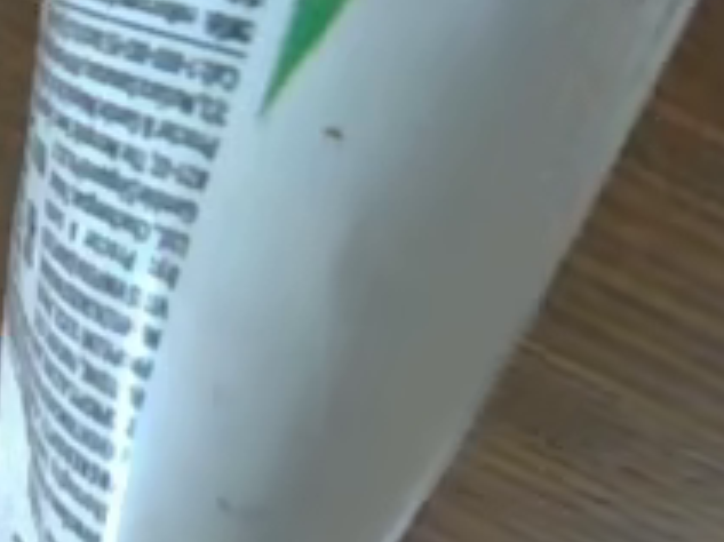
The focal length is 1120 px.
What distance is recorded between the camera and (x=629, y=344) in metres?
0.119

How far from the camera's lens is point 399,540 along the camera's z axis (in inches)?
4.87

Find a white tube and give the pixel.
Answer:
[279, 303]

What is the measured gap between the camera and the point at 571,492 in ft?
0.401

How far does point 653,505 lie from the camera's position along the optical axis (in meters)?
0.122

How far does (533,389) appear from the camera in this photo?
0.120 metres
